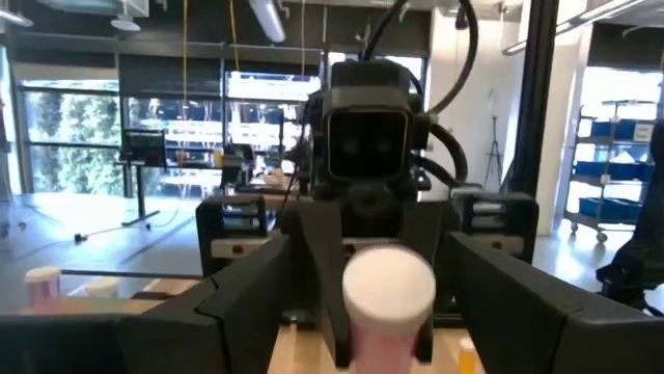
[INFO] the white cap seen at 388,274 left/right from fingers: Right by 5 mm.
